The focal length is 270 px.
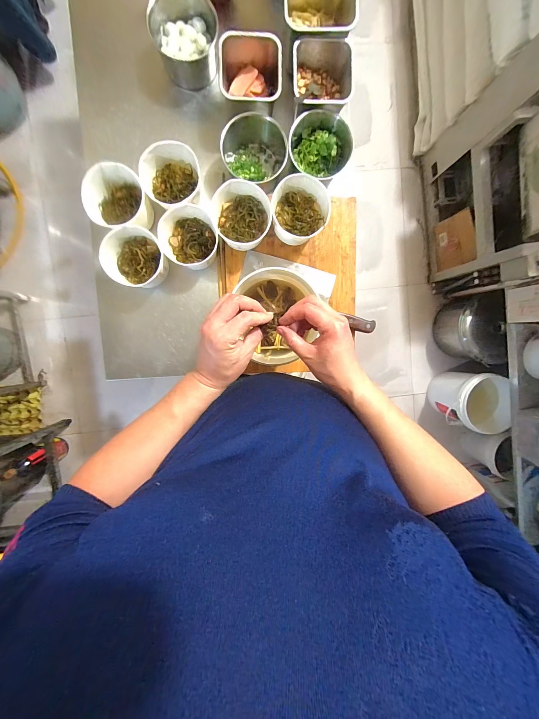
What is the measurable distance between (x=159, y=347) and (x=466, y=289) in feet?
4.695

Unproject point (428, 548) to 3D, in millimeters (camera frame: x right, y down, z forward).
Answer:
(119, 141, 204)

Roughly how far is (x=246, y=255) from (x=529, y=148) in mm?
1088

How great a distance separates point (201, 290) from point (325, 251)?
30.1 cm

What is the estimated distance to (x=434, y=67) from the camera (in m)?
1.213

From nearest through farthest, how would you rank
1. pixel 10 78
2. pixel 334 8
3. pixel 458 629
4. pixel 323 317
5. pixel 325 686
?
pixel 325 686
pixel 458 629
pixel 323 317
pixel 334 8
pixel 10 78

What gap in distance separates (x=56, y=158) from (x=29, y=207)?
0.291 meters

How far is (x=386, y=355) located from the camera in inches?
61.97

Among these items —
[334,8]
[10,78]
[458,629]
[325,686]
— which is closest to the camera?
[325,686]

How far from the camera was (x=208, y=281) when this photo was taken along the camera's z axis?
645 mm

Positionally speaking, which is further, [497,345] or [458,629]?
[497,345]

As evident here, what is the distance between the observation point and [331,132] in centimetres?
57.0

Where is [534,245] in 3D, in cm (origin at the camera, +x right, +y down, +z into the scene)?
(92.0, -39.6, 94.7)

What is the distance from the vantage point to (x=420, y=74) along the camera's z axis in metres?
1.303

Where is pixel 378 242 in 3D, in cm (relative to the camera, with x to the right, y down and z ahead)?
(57.5, -61.3, 143.6)

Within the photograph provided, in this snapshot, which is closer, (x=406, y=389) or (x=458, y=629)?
(x=458, y=629)

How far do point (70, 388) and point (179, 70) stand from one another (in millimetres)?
1417

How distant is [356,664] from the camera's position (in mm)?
145

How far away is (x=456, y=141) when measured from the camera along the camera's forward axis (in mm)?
1172

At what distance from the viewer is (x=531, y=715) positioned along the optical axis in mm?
142

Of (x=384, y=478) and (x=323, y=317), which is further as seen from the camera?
(x=323, y=317)

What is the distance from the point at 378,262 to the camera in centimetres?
145.8

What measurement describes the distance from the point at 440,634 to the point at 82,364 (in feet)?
5.477
